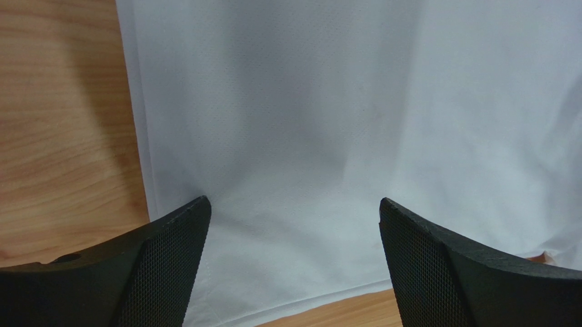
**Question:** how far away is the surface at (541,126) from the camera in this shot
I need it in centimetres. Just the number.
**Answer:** 20.8

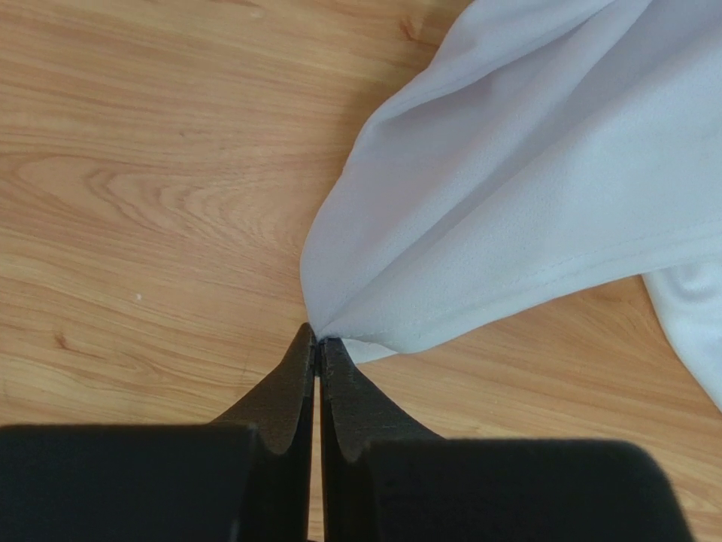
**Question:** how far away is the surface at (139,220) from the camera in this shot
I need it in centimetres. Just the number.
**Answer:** 20.8

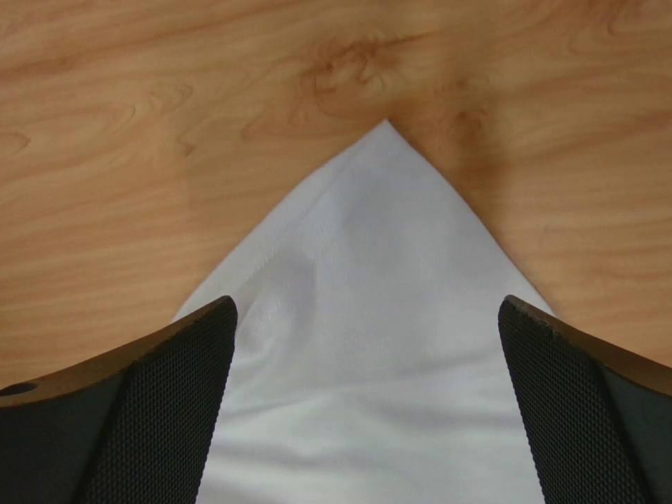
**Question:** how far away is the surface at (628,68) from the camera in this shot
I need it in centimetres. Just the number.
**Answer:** 17.6

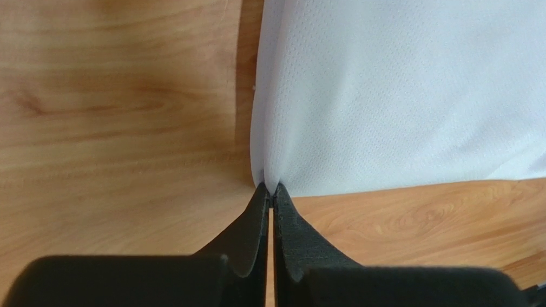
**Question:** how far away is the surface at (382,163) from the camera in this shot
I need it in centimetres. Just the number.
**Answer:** 17.0

